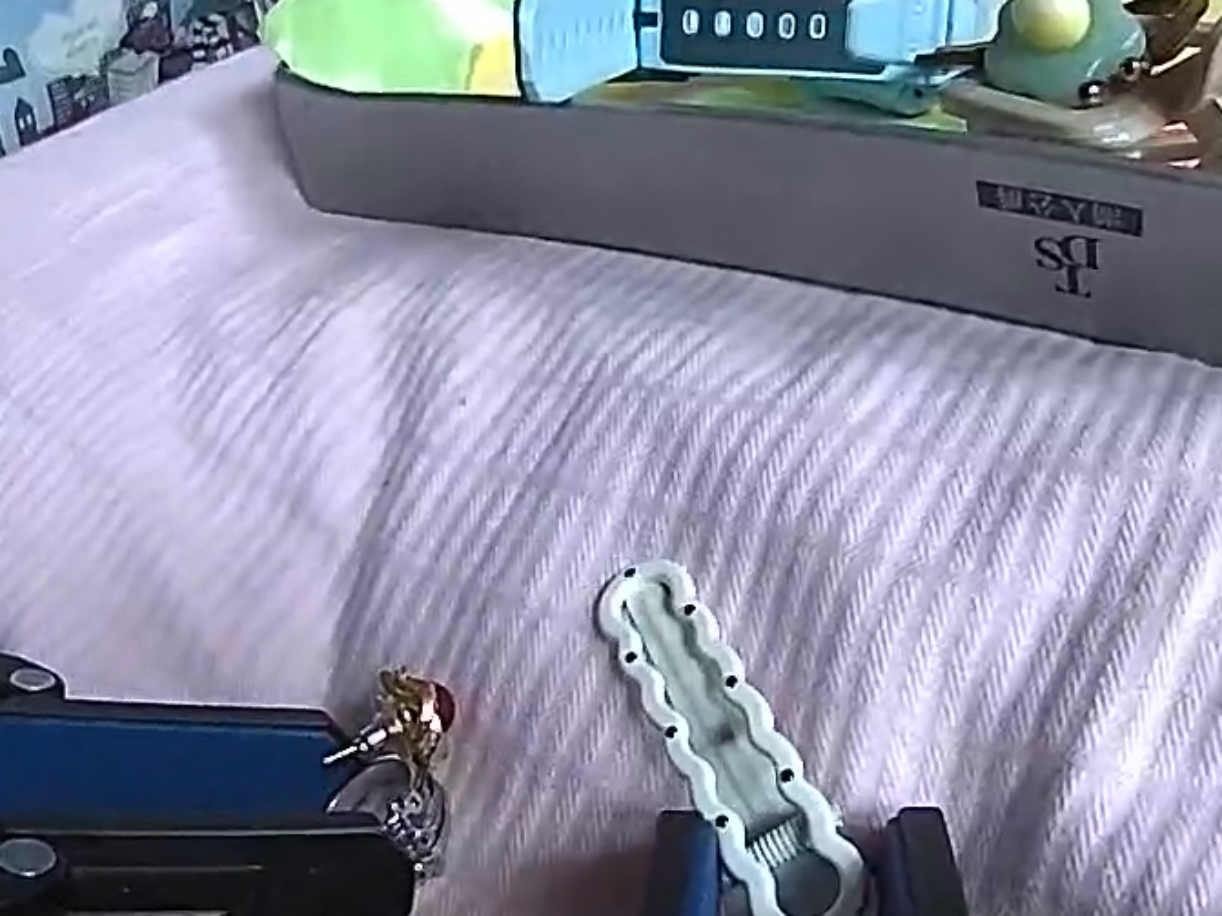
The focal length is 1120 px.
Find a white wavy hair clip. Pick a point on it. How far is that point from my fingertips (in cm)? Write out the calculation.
Where the fingertips would meet: pixel (789, 870), depth ≈ 12.9 cm
White wavy hair clip: pixel (720, 720), depth ≈ 12.6 cm
Ahead = object depth - fingertip depth = 12.6 - 12.9 = -0.3 cm
Right of the fingertips ≈ -0.8 cm
Down from the fingertips ≈ -1.9 cm
Straight-line distance = √(ahead² + right² + down²) = √((-0.3)² + (-0.8)² + (-1.9)²) = 2.1 cm
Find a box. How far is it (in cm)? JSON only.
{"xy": [1139, 264], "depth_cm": 14.2}
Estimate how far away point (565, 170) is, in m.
0.184
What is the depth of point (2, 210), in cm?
21.1
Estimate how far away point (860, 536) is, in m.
0.132
